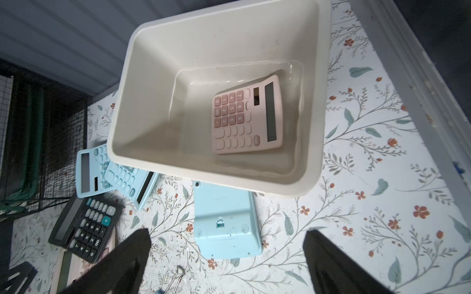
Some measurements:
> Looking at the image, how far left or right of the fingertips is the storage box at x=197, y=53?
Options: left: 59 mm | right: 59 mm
left: 59 mm
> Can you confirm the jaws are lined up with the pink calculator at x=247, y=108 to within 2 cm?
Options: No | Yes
No
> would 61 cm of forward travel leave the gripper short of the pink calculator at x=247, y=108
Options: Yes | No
No
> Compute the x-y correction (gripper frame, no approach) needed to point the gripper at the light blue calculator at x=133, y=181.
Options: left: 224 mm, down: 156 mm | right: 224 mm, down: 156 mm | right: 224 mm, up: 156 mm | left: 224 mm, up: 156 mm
left: 224 mm, down: 156 mm
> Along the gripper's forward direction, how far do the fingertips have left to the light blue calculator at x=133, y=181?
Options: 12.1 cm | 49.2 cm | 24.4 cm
24.4 cm
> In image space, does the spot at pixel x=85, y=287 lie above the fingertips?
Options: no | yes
no
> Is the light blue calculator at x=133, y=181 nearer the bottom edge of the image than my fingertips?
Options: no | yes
no
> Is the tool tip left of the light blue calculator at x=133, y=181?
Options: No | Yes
No
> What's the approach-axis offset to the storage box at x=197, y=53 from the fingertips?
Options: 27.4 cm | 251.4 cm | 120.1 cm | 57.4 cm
27.4 cm
